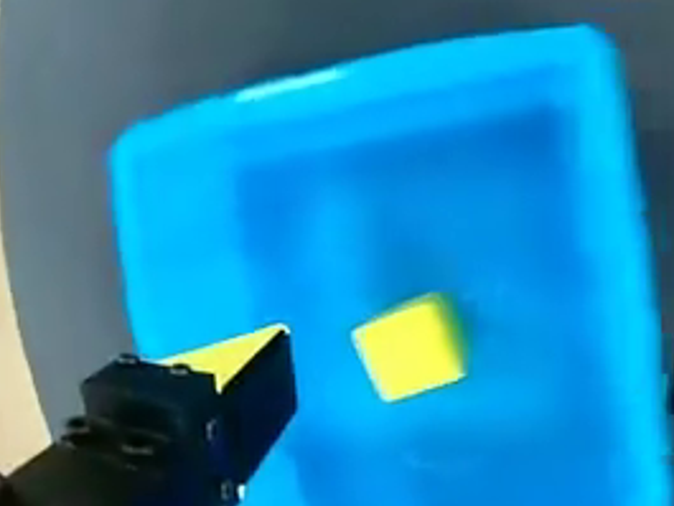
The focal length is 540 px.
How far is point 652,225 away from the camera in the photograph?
18.0 centimetres

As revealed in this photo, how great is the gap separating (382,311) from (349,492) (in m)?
0.098

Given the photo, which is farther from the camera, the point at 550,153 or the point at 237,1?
the point at 237,1

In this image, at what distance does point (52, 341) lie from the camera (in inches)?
12.86

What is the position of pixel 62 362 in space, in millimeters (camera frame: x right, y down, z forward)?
(-189, 81, 326)

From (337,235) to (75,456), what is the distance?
0.560 feet

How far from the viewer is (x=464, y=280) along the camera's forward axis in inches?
8.39

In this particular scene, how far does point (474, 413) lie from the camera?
0.720 feet

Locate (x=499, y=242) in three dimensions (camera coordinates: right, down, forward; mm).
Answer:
(64, -3, 205)

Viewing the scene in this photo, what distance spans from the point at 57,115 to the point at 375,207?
224mm

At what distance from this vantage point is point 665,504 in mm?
133

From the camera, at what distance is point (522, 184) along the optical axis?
0.650ft

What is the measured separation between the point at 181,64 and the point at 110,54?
61 mm

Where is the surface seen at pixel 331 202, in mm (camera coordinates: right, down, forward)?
(-2, -22, 231)

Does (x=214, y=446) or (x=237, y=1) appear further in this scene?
(x=237, y=1)

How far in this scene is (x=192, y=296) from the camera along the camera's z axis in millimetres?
219

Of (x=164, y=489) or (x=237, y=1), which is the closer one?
(x=164, y=489)

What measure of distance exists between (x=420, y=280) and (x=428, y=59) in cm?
10.4

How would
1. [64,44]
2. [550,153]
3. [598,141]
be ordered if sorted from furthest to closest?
1. [64,44]
2. [550,153]
3. [598,141]

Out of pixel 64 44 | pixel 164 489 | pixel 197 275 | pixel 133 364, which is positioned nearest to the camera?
pixel 164 489

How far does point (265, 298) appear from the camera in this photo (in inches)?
9.84

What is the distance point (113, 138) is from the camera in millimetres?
284

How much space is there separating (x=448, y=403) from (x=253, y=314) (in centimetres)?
9.7
